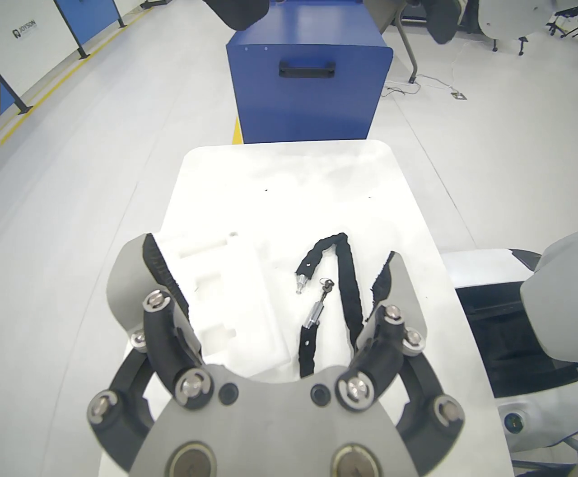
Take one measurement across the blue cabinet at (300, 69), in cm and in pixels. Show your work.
True size ≈ 41.0 cm
Edges: (230, 72), (390, 67)
Apparent size = √((390 − 230)² + (72 − 67)²) = 160 px
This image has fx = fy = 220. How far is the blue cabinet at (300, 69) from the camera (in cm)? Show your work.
Depth = focal length × true size / apparent size = 220 × 41.0 / 160 = 56.4 cm
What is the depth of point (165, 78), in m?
2.228
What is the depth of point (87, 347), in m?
0.888
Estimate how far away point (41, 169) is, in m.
1.567
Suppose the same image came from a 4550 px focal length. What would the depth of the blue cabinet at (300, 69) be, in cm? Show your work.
Depth = focal length × true size / apparent size = 4550 × 41.0 / 160 = 1165.9 cm
